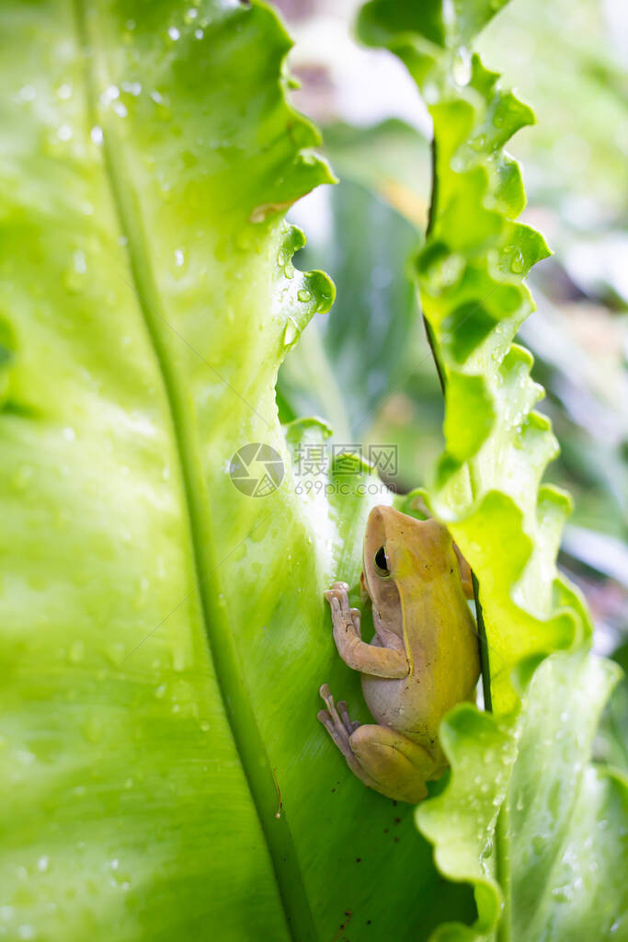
the frog near (x=403, y=652) z distance from camera = 18.6cm
the frog near (x=403, y=652) to point (x=194, y=470) dist = 6.2cm
measured depth of point (x=395, y=686) = 18.3cm
3D dist point (x=395, y=686) to point (x=219, y=597) = 4.8cm
point (x=268, y=541) depth value = 15.6cm
